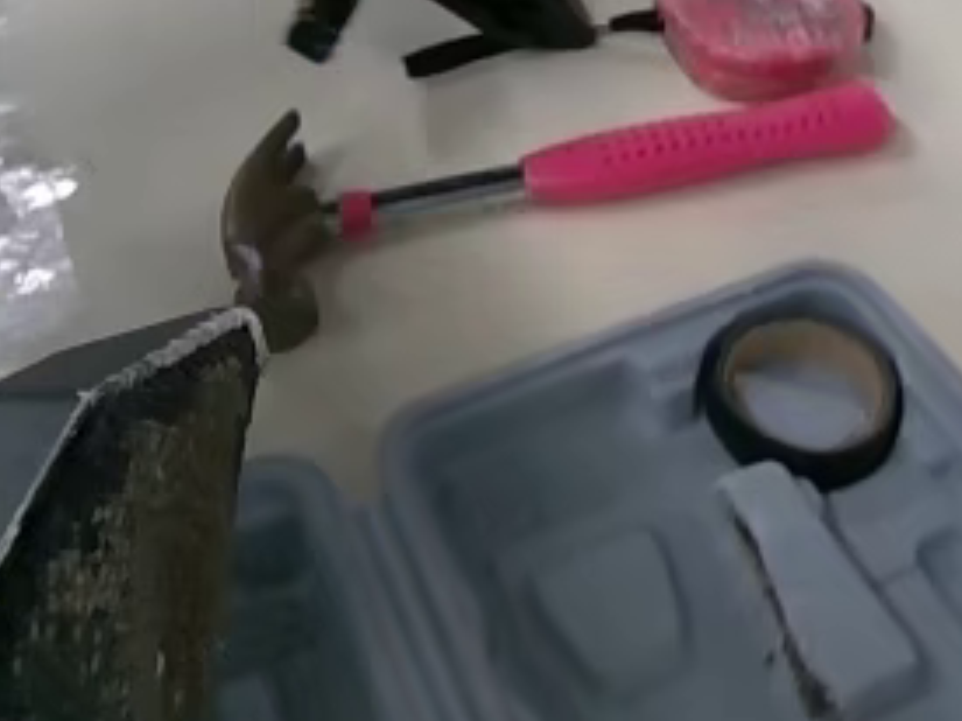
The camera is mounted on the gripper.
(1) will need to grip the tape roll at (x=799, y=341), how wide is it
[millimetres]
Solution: 45
